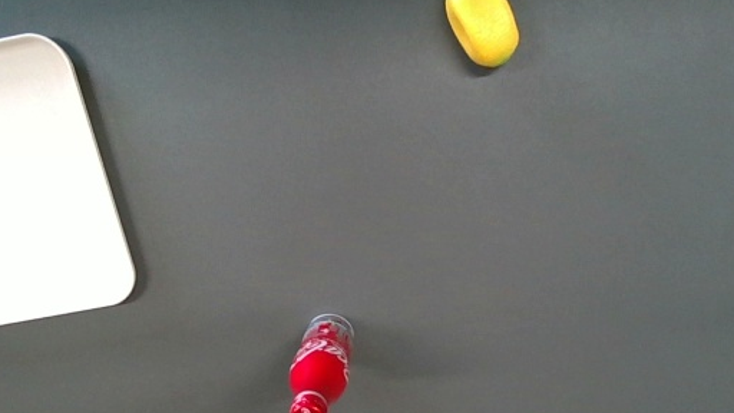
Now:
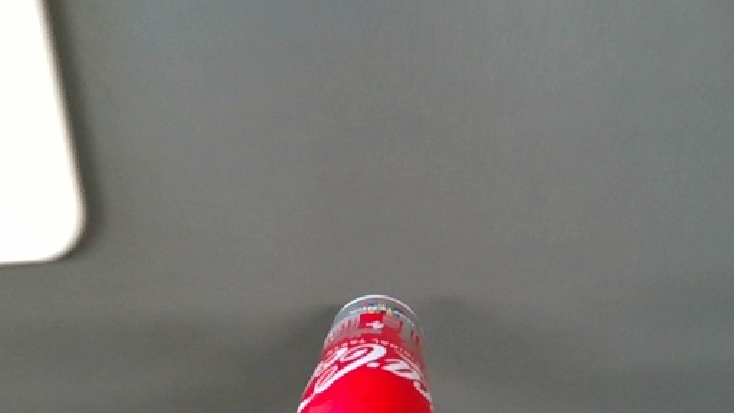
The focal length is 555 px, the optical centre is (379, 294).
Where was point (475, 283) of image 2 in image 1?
[379, 293]
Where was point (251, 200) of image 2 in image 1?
[234, 256]
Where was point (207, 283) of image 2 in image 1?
[213, 309]
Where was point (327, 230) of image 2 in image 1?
[282, 270]
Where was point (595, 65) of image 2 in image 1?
[436, 151]
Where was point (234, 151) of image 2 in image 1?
[220, 228]
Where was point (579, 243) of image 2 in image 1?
[443, 261]
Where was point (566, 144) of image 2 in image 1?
[425, 201]
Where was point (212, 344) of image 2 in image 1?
[221, 347]
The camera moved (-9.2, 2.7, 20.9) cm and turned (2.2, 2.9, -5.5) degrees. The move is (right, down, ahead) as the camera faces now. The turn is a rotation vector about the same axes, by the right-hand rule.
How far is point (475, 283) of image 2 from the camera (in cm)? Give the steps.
In image 1: (379, 293)
Lens distortion: small
Without the rotation = (379, 293) rotated by (-2.2, -2.9, 5.5) degrees = (350, 313)
Parallax in x = 350 − 475 = -125 px
Pixels from centre = 350 − 379 = -29 px
Depth = (focal length × move right − pixels from centre × move ahead) / parallax = (555 × (-9.2) − (-29) × 20.9) / (-125) = (-5106 − (-606.1)) / (-125) = -4499.9 / (-125) = 36.0 cm
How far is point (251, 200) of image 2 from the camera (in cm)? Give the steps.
In image 1: (234, 256)
Lens distortion: small
Without the rotation = (234, 256) rotated by (-2.2, -2.9, 5.5) degrees = (207, 262)
Parallax in y = 262 − 200 = 62 px
Pixels from centre = 262 − 294 = -32 px
Depth = (focal length × move down − pixels from centre × move ahead) / parallax = (555 × 2.7 − (-32) × 20.9) / 62 = (1498.5 − (-668.8)) / 62 = 2167.3 / 62 = 35.0 cm
